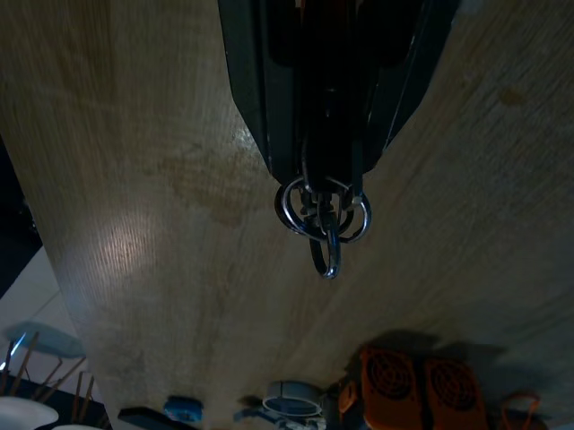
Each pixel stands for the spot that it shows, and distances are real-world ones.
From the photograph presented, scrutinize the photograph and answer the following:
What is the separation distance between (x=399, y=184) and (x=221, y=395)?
0.528 meters

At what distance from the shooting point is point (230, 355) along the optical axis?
450 mm

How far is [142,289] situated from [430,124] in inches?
11.71

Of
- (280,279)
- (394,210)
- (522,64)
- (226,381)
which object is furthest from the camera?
(226,381)

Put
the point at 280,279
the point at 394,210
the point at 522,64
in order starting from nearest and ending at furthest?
the point at 522,64, the point at 394,210, the point at 280,279

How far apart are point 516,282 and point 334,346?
7.84 inches

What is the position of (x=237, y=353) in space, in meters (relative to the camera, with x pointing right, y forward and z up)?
(-0.063, 0.444, -0.166)

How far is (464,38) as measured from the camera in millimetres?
152

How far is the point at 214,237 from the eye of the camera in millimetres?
274

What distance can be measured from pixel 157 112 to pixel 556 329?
14.84 inches

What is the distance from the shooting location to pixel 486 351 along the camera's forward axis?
37.0 cm

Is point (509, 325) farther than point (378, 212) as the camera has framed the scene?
Yes

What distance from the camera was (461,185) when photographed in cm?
21.0

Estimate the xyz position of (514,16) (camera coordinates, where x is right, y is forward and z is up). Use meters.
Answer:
(0.093, 0.145, 0.084)

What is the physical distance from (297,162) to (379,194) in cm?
15.2

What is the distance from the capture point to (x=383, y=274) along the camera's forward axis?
28.6 cm

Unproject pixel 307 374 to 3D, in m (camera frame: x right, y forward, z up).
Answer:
(0.027, 0.474, -0.206)

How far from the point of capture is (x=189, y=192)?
24.0cm

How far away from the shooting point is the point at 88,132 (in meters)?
0.212

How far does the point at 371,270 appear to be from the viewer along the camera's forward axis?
283 millimetres

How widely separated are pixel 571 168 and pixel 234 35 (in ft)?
0.698

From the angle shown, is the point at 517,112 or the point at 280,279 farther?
the point at 280,279
